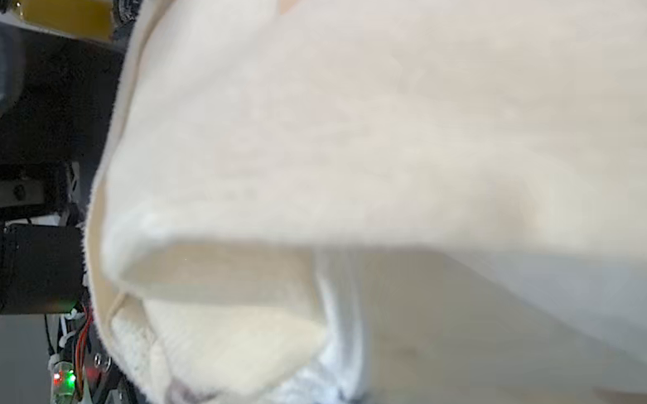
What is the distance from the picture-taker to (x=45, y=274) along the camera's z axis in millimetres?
432

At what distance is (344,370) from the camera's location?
0.082 meters

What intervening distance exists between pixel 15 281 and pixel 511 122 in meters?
0.437

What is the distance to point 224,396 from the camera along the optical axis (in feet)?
0.314

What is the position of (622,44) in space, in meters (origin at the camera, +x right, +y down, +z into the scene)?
(0.029, -0.014, 0.051)

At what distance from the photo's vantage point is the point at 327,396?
0.085m

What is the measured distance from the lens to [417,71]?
6.1 centimetres

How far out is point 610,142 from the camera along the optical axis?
0.052m

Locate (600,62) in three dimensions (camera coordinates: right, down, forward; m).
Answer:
(0.027, -0.013, 0.052)

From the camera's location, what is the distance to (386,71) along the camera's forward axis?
6.3 centimetres

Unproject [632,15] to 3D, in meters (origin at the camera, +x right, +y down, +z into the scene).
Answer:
(0.030, -0.017, 0.050)

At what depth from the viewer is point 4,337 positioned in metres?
0.705

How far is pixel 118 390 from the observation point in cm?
42.4
